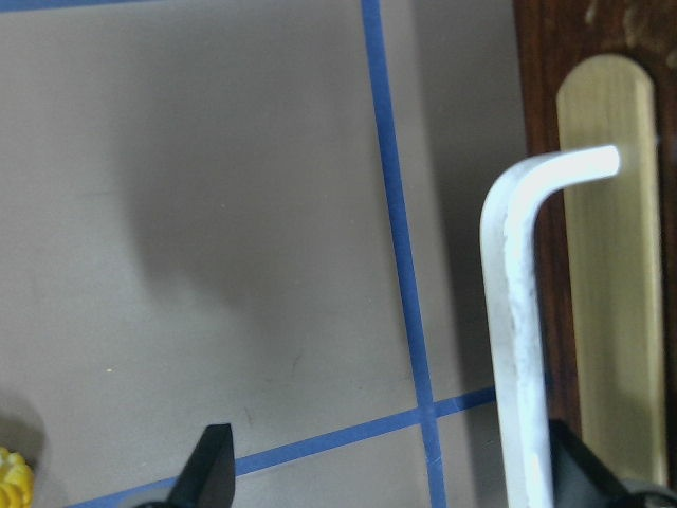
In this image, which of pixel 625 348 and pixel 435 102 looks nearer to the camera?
pixel 625 348

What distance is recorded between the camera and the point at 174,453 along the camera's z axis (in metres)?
0.26

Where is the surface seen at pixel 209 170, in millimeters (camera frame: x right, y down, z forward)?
(-64, -42, 241)

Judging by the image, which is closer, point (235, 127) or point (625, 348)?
point (625, 348)

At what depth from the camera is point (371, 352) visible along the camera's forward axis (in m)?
0.28

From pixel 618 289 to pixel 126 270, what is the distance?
0.21 meters

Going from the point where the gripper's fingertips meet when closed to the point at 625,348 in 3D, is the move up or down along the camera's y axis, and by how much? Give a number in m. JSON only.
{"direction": "up", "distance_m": 0.030}

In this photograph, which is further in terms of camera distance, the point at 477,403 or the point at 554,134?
the point at 477,403

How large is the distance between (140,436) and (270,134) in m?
0.17

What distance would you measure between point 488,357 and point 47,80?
0.27 metres

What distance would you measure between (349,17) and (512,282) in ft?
0.58

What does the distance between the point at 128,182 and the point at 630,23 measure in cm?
20.6

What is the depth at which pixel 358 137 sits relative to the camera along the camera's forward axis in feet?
0.84

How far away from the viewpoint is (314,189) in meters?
0.26

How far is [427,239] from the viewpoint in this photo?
0.905 ft

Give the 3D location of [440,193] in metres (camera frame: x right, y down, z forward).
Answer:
(0.055, -0.035, 0.274)

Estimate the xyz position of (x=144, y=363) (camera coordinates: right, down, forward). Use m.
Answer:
(-0.098, 0.054, 0.245)

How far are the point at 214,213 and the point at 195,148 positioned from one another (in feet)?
0.11

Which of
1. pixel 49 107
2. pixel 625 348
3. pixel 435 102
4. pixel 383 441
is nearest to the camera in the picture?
pixel 625 348

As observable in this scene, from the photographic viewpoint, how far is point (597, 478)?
111 mm

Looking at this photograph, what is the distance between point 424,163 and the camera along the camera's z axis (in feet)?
0.88

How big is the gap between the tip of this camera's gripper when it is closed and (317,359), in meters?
0.11

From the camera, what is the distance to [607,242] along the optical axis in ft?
0.47

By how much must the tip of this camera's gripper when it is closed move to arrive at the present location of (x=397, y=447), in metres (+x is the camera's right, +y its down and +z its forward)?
(0.021, 0.055, 0.129)

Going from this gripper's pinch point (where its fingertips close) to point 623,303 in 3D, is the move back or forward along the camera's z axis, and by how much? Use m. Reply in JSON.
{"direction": "back", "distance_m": 0.019}

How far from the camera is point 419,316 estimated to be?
0.28 metres

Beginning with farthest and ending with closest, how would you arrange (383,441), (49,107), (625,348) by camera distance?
1. (383,441)
2. (49,107)
3. (625,348)
